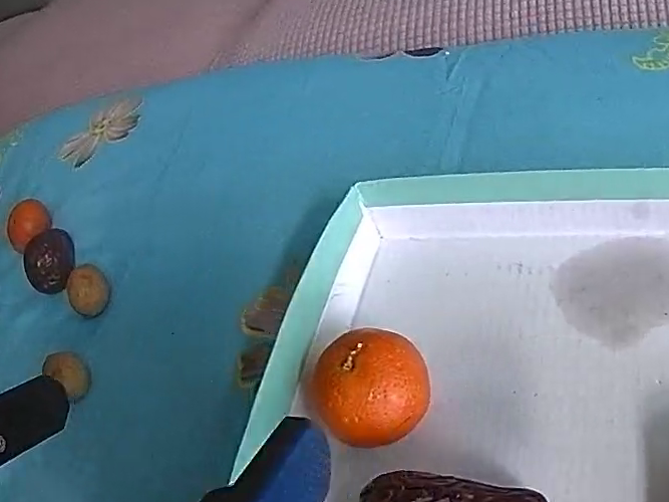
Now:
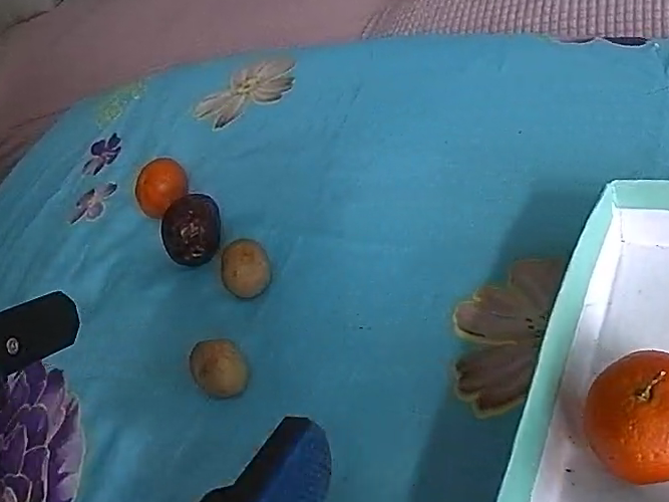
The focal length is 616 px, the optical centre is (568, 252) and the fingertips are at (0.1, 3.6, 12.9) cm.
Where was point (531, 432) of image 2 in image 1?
[265, 408]
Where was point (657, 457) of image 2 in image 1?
[361, 420]
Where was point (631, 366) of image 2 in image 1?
[342, 342]
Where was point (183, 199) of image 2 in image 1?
[40, 234]
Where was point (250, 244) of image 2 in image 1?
[89, 268]
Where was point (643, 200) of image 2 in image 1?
[388, 197]
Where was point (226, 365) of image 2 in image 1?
[68, 373]
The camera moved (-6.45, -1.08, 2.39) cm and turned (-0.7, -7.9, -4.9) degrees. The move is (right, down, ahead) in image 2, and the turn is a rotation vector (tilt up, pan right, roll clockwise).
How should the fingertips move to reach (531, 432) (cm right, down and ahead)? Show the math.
Match in image 1: (265, 408)
Lens distortion: too large to triangulate
Depth by eye ≈ 16.6 cm
Right of the camera = (x - centre x) * depth / focal length = (531 - 568) * 16.6 / 616 = -1.0 cm
Down from the camera = (y - centre y) * depth / focal length = (432 - 252) * 16.6 / 616 = 4.9 cm
From the fingertips = (right, down, depth) - fingertips = (-1.0, 4.9, 16.6) - (0.1, 3.6, 12.9) = (-1.1, 1.3, 3.7) cm
Between the fingers? no
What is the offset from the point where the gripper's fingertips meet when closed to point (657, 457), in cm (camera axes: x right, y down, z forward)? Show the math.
Match in image 1: (361, 420)
Lens distortion: too large to triangulate
Depth by eye ≈ 15.6 cm
Right of the camera ≈ 2.4 cm
Down from the camera ≈ 5.4 cm
From the fingertips = (right, down, depth) - fingertips = (2.4, 5.4, 15.6) - (0.1, 3.6, 12.9) = (2.3, 1.8, 2.7) cm
Between the fingers? no
